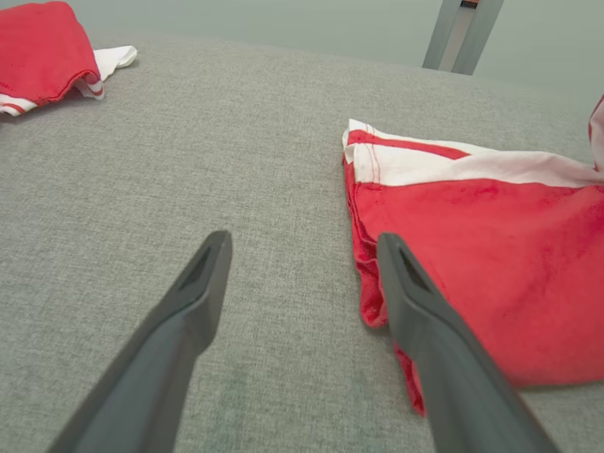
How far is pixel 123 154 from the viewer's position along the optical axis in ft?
0.72

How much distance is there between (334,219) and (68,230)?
0.14m

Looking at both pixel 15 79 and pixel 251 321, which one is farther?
pixel 15 79

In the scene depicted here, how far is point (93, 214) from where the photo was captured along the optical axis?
0.606 ft

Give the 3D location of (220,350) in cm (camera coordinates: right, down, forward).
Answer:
(-3.3, 5.1, 14.7)

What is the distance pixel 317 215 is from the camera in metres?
0.20

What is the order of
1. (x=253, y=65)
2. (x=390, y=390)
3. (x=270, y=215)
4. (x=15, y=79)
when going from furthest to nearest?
(x=253, y=65) > (x=15, y=79) > (x=270, y=215) > (x=390, y=390)

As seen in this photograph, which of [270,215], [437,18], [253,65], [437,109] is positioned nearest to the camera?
[270,215]

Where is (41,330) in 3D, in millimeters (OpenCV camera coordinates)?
(-108, 43, 145)

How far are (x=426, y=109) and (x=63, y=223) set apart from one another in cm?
27.0

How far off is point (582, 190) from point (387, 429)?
6.52 inches

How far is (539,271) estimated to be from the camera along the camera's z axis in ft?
0.53

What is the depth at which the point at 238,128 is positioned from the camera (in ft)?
0.81

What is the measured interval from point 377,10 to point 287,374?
2.130ft

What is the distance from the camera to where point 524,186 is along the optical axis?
0.20m

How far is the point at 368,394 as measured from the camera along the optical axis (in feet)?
0.47

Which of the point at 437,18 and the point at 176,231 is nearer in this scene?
the point at 176,231

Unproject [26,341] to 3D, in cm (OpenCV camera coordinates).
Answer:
(-11.2, 4.7, 14.1)

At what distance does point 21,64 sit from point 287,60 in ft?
0.73

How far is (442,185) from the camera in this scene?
0.659 ft

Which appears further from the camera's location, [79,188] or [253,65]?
[253,65]

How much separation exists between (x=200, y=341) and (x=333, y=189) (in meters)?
0.15

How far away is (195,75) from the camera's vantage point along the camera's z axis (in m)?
0.30
